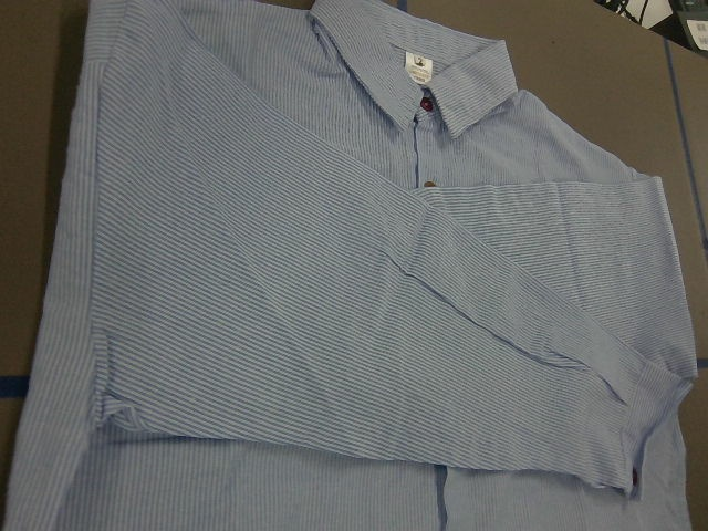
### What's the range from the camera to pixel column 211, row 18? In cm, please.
The depth is 33.2cm.

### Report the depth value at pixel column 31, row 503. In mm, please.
I'd say 218mm.

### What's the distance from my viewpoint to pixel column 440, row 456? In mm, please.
I'd say 327mm.

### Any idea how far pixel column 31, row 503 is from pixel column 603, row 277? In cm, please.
They're about 44.9cm apart.

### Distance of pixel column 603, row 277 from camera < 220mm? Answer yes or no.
no

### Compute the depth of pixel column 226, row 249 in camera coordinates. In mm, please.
Maybe 288mm.

